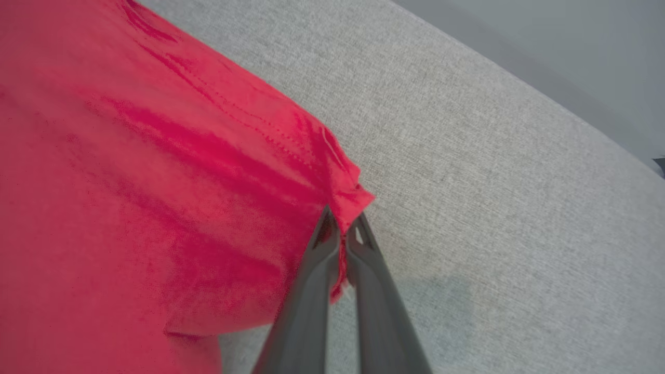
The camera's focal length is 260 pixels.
Which of the surface at (461, 79) and the surface at (78, 210) is the camera farther from?
A: the surface at (78, 210) B: the surface at (461, 79)
-> B
how about the surface at (497, 131), is it farther than 0.08 metres from the camera
A: Yes B: No
-> A
What's the z-distance of the surface at (53, 225) from the camera?
A: 0.23 metres B: 0.08 metres C: 0.16 metres D: 0.11 metres
-> D
What's the distance to the surface at (486, 283) from the camera position?
A: 0.21 metres B: 0.34 metres C: 0.09 metres D: 0.14 metres
-> D
Roughly how far is the surface at (78, 210) from the surface at (422, 111) in the actual scene?
A: 0.18 metres B: 0.08 metres C: 0.04 metres
-> A
I need the actual distance from the surface at (53, 225) to the surface at (461, 79), not the on-screen one.
A: 0.31 metres B: 0.45 metres C: 0.64 metres D: 0.22 metres
-> D
